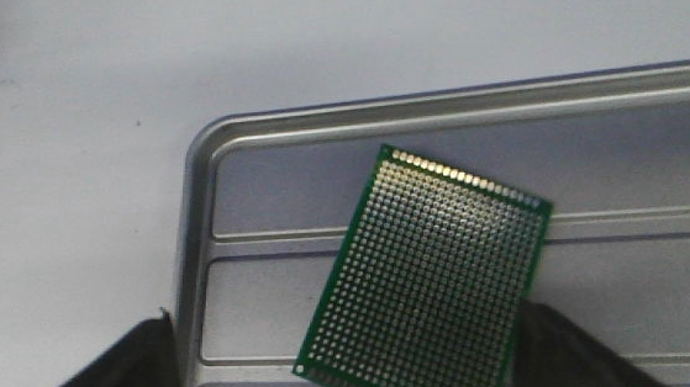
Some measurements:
### Determine the lateral and vertical displacement of the end effector required to align it with the grey metal tray at (x=628, y=148) in the gripper's own frame. Give it in centimetres. Positive means right and up.
(+9.6, +1.2)

